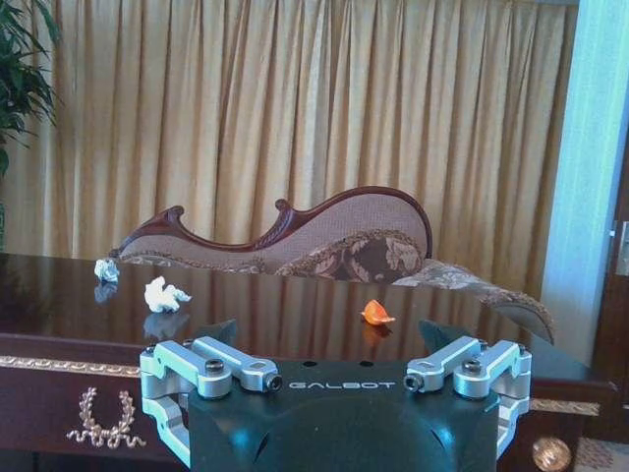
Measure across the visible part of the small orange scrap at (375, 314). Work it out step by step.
Actual span ≈ 3.8 cm
Edges: (366, 305), (384, 323)
Span in pixels = √((384 - 366)² + (323 - 305)²) = 25 px
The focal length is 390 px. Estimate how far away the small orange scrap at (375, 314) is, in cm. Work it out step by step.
Depth = focal length × actual span / span in pixels = 390 × 3.8 / 25 = 59.3 cm
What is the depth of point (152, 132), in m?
2.54
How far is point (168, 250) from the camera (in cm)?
195.0
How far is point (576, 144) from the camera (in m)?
2.02
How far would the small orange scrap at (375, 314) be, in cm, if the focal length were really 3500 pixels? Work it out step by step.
Depth = focal length × actual span / span in pixels = 3500 × 3.8 / 25 = 532.0 cm
